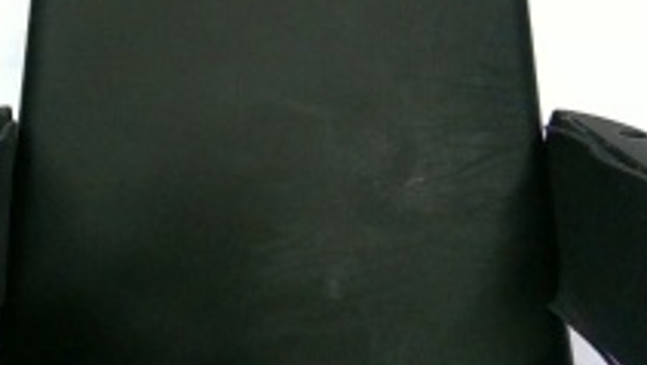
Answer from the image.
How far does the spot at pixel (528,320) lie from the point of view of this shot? ~8.7 centimetres
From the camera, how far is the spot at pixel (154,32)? ~8.5 centimetres
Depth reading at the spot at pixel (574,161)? ~8.5 centimetres
